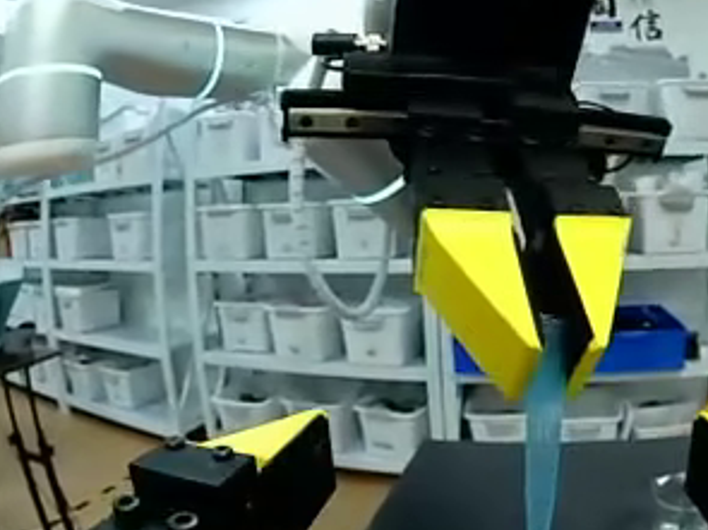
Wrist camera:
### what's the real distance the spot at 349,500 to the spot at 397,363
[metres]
0.62 meters

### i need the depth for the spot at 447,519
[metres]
0.50 meters

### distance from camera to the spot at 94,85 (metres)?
0.45 meters

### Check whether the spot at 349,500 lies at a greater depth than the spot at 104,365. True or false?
False

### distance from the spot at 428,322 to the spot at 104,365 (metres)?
2.09 meters

